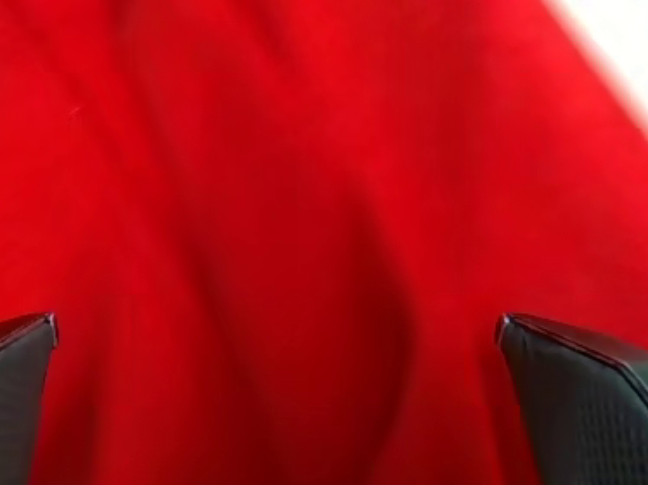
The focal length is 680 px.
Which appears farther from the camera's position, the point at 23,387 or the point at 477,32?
the point at 477,32

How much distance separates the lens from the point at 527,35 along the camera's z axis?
0.395 feet

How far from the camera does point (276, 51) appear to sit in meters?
0.128

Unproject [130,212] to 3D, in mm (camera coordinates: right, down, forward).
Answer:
(-37, -6, 126)

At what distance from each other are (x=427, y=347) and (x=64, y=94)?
0.090m

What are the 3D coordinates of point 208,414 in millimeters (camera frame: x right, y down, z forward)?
(-19, 28, 110)

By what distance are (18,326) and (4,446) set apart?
0.017m

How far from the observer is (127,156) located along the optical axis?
0.130 metres

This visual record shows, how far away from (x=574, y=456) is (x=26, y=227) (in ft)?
0.327

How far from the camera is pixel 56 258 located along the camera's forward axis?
12.2 centimetres

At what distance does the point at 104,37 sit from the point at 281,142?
52 mm

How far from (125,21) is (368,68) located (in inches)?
2.16

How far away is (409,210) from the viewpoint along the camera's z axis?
0.112 m

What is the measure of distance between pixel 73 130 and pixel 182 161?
0.084 feet

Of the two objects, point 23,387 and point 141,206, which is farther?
point 141,206

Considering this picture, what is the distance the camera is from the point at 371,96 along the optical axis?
0.121m

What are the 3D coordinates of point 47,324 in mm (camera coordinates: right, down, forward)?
(-40, 12, 93)

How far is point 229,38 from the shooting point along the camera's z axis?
0.429 ft

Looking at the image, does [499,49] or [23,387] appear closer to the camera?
[23,387]

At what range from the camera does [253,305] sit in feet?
0.375

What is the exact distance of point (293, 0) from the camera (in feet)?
0.427
